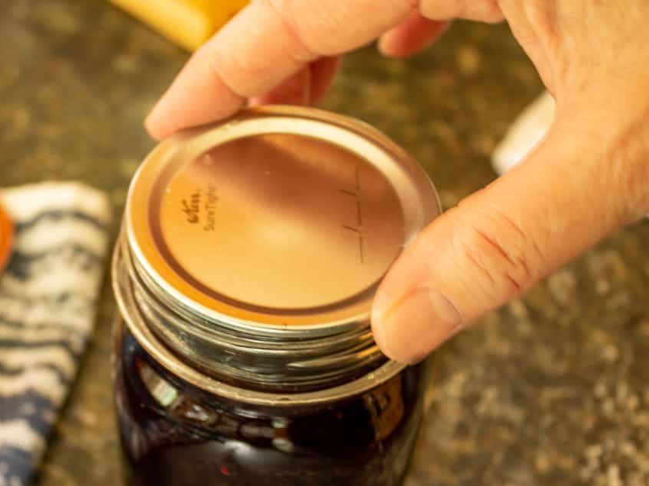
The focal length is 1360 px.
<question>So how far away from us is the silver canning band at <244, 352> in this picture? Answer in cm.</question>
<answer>31.1 centimeters from the camera.</answer>
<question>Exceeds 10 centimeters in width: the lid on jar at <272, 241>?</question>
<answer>No</answer>
